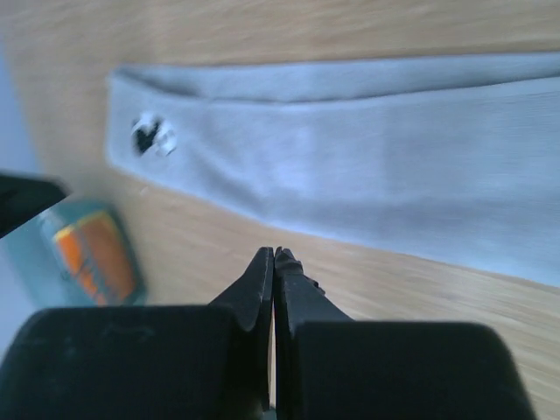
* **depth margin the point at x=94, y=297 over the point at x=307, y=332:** 0.47 m
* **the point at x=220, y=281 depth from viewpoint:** 0.42 m
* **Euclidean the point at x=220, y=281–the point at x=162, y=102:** 0.22 m
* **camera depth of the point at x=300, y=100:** 0.27 m
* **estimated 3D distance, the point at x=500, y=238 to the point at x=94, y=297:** 0.52 m
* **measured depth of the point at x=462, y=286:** 0.25 m
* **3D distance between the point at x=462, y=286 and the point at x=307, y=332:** 0.25 m
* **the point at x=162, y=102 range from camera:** 0.37 m
